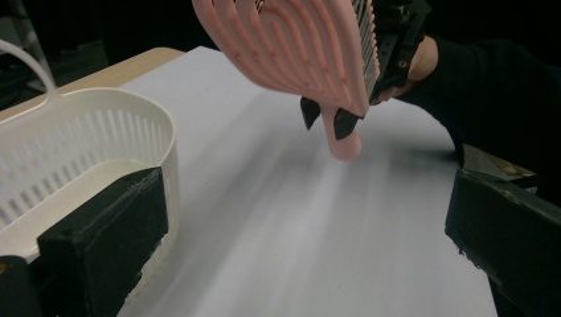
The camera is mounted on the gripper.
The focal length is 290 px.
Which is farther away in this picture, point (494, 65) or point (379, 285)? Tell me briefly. Point (494, 65) is further away.
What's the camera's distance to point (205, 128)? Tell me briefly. 383 millimeters.
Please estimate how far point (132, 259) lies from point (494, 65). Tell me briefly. approx 347 millimeters
